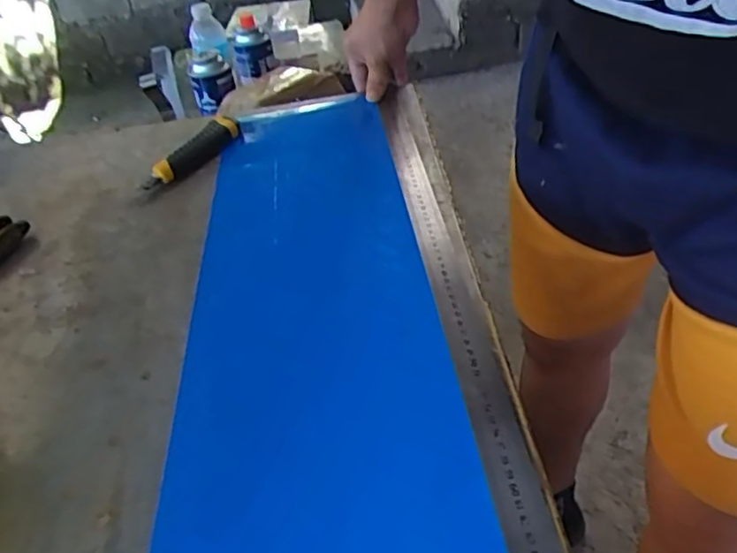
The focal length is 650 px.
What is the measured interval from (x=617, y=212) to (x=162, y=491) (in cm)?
40.7

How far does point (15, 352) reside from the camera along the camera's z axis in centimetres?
50.8

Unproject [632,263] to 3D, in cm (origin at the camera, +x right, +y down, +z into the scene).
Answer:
(27.0, -1.3, 66.6)

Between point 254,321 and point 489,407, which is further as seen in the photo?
point 254,321

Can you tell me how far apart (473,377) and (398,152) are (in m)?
0.324

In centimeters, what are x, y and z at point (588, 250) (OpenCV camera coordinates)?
(22.1, -2.6, 65.4)

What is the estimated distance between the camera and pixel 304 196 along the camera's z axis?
70.2 cm

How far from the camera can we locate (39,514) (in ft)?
1.287

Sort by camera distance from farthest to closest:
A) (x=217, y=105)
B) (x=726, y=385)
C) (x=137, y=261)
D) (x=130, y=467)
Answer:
(x=217, y=105) > (x=137, y=261) > (x=726, y=385) > (x=130, y=467)

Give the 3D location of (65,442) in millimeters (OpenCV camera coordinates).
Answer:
(-204, 112, 439)

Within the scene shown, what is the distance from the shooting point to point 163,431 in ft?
1.408

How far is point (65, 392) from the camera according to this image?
1.569ft

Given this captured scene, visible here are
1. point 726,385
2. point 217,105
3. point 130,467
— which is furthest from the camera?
point 217,105

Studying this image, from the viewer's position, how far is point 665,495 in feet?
1.895

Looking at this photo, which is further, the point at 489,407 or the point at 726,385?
the point at 726,385

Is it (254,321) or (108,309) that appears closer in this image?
(108,309)

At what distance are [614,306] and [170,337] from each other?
18.20 inches

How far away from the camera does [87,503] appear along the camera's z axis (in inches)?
15.49

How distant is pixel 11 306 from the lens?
0.561 metres

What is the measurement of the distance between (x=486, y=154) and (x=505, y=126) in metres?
0.229

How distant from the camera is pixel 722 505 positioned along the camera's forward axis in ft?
1.740

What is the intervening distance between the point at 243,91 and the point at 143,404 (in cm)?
68.4

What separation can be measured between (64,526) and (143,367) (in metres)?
0.128
